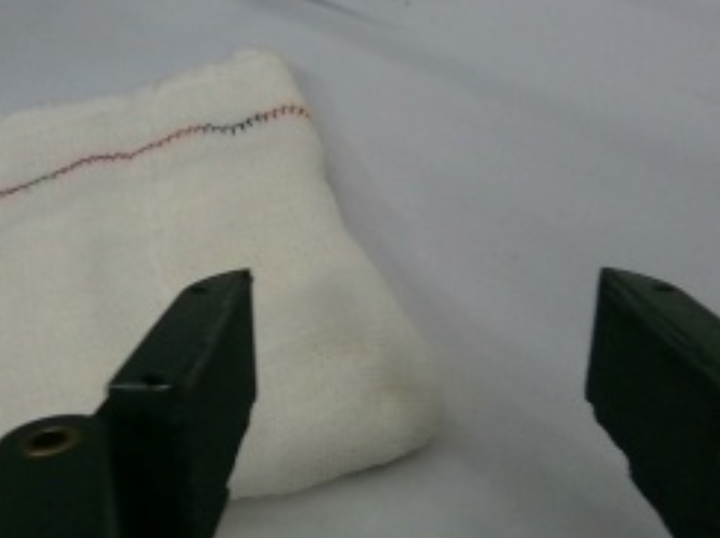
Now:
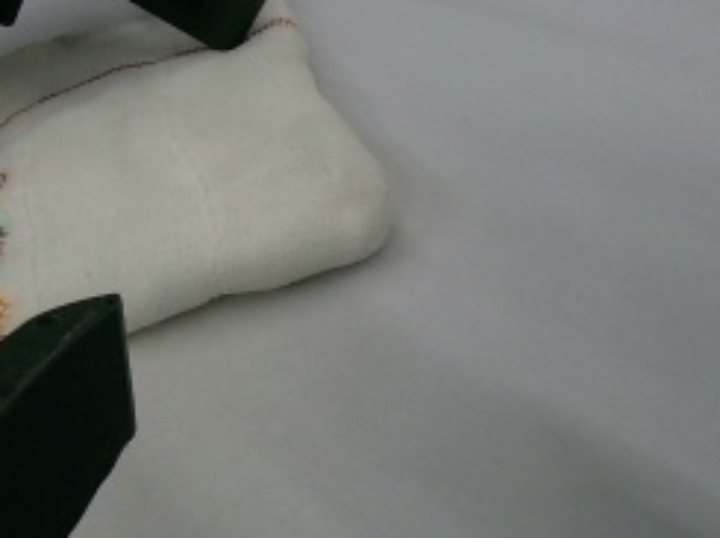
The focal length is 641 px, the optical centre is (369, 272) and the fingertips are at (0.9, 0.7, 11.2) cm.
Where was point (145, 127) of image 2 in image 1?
[125, 254]
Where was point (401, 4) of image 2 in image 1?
[429, 86]
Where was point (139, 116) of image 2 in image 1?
[118, 235]
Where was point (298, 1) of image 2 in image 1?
[308, 77]
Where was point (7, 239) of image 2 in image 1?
out of view
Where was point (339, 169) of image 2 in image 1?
[379, 351]
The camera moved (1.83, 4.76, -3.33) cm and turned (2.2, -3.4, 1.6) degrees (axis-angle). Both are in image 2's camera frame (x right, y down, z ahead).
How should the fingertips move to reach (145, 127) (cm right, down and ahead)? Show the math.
Same point in image 1: (125, 254)
Lens distortion: small
Without the rotation = (125, 254) rotated by (-2.2, 3.4, -1.6) degrees = (168, 285)
Shift in y = 285 - 127 = 158 px
Pixels from centre = 285 - 272 = 13 px
Depth = (focal length * move down - pixels from centre * move ahead) / shift = (641 * 4.76 - 13 * (-3.33)) / 158 = (3051.16 - (-43.29)) / 158 = 3094.45 / 158 = 19.6 cm
Right of the camera = (x - centre x) * depth / focal length = (145 - 369) * 19.6 / 641 = -6.8 cm
Down from the camera = (y - centre y) * depth / focal length = (127 - 272) * 19.6 / 641 = -4.4 cm
From the fingertips = (right, down, depth) - fingertips = (-6.8, -4.4, 19.6) - (0.9, 0.7, 11.2) = (-7.7, -5.1, 8.4) cm
Between the fingers? no
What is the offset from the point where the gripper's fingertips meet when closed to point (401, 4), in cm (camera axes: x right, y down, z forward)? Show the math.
Same point in image 1: (429, 86)
Lens distortion: small
Without the rotation = (429, 86) rotated by (-2.2, 3.4, -1.6) degrees = (462, 109)
Shift in y = 109 - 4 = 105 px
Pixels from centre = 109 - 272 = -163 px
Depth = (focal length * move down - pixels from centre * move ahead) / shift = (641 * 4.76 - (-163) * (-3.33)) / 105 = (3051.16 - 542.79) / 105 = 2508.37 / 105 = 23.9 cm
Right of the camera = (x - centre x) * depth / focal length = (401 - 369) * 23.9 / 641 = 1.2 cm
Down from the camera = (y - centre y) * depth / focal length = (4 - 272) * 23.9 / 641 = -10.0 cm
From the fingertips = (right, down, depth) - fingertips = (1.2, -10.0, 23.9) - (0.9, 0.7, 11.2) = (0.3, -10.7, 12.7) cm
Between the fingers? no
